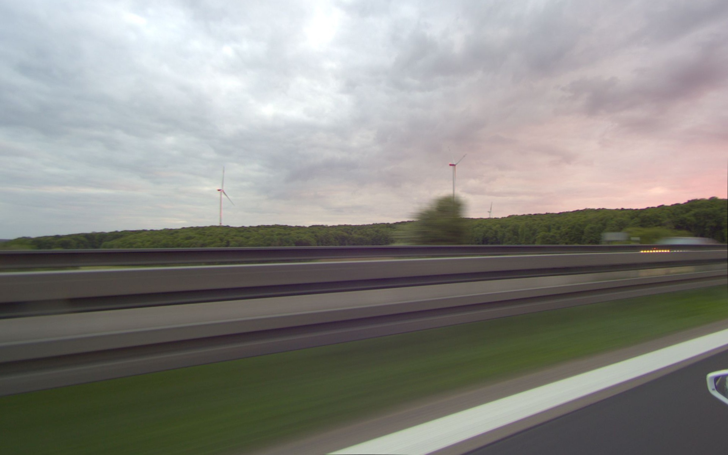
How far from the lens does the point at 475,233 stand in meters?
27.7

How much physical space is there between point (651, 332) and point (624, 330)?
19.6 inches

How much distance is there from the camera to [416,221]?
89.4 feet

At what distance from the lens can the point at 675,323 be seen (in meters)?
5.91

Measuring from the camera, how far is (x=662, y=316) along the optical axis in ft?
20.8

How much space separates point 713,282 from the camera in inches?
316

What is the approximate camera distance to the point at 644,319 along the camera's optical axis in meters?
6.02

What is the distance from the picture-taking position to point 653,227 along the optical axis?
4063 cm

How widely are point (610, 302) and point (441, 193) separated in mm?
23784

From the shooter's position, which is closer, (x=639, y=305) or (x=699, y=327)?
(x=699, y=327)

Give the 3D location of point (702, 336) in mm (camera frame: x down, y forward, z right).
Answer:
(1472, 5381, 4834)

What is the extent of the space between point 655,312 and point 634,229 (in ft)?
156

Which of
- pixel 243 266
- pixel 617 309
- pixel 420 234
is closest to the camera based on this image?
pixel 243 266

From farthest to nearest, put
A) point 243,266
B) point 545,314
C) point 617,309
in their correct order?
point 617,309 → point 545,314 → point 243,266

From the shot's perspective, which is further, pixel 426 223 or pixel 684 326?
pixel 426 223

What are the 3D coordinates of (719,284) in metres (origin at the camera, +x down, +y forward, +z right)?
(1.30, 9.23, 8.72)

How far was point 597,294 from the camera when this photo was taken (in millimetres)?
5680

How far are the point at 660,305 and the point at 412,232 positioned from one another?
2120 cm

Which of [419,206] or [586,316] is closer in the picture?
[586,316]

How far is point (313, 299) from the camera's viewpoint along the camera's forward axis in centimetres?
824

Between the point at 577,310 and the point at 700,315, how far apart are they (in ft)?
8.02

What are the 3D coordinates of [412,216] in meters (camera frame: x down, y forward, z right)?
(-0.97, 27.60, 3.36)

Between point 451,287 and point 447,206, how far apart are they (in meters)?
18.2
